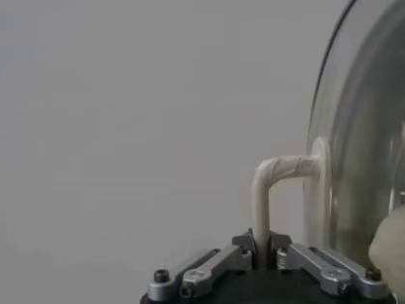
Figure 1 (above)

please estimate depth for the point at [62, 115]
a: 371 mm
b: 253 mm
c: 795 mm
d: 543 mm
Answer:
d
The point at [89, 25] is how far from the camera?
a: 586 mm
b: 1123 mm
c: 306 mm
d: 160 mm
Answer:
a
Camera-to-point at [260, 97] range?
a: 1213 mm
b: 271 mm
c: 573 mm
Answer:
c
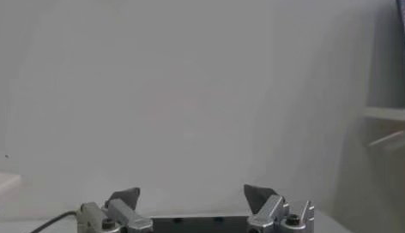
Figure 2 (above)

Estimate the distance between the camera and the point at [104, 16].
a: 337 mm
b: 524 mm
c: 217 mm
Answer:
b
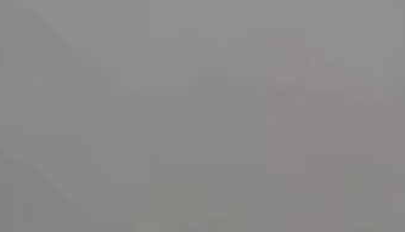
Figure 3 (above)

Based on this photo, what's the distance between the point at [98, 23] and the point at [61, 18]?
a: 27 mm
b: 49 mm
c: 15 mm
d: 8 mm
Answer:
b
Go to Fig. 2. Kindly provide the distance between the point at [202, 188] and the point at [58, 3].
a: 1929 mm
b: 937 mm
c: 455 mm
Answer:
c
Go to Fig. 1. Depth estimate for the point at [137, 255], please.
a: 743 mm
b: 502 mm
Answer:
b
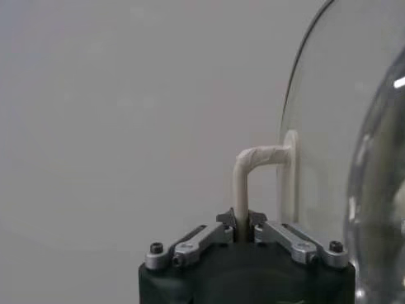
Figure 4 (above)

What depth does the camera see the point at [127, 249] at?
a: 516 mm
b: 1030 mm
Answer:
a
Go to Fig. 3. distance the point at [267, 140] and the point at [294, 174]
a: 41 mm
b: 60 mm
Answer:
b
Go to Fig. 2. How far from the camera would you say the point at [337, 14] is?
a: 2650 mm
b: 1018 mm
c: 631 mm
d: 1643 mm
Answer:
c
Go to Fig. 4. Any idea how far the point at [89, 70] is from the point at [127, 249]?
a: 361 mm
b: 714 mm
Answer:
a
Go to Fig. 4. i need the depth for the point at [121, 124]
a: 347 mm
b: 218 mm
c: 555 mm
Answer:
c
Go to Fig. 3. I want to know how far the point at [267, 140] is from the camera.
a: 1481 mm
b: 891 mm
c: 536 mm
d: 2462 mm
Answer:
c
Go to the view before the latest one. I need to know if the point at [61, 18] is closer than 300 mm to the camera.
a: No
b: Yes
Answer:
a
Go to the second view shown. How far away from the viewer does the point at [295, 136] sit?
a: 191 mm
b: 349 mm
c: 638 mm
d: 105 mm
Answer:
c
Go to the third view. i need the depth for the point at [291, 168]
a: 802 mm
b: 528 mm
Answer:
b
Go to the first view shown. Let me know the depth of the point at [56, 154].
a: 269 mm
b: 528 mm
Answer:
b
